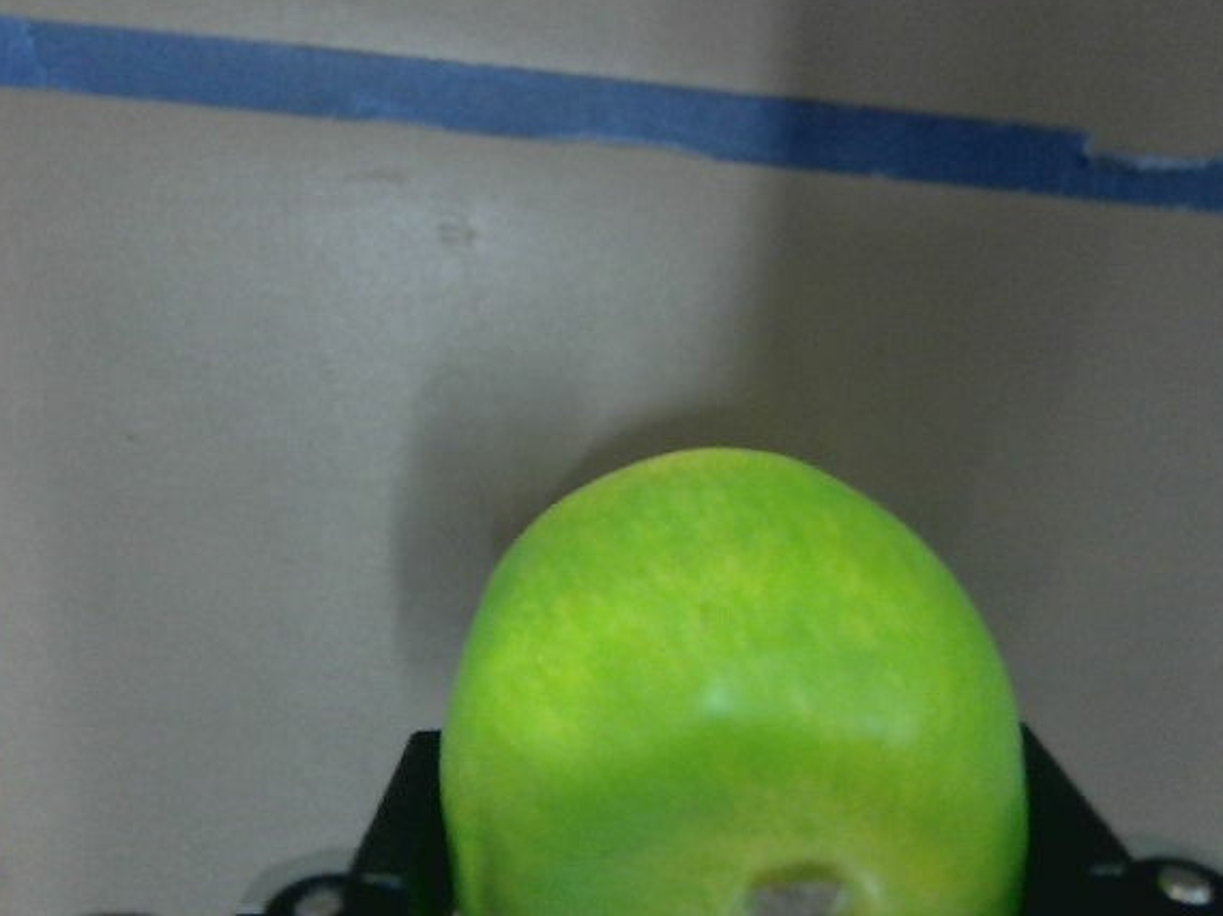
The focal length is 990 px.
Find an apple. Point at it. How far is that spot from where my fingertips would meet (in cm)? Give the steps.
Where the fingertips would meet: at (713, 761), depth: about 16.0 cm
Apple: at (728, 685), depth: about 13.8 cm
Forward = object depth - fingertip depth = 13.8 - 16.0 = -2.2 cm
Right of the fingertips: about 0.0 cm
Down from the fingertips: about -1.8 cm
Straight-line distance = sqrt(forward^2 + right^2 + down^2) = sqrt((-2.2)^2 + 0.0^2 + (-1.8)^2) = 2.8 cm
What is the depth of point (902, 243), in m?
0.155
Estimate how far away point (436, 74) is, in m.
0.147
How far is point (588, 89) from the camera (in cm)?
14.8
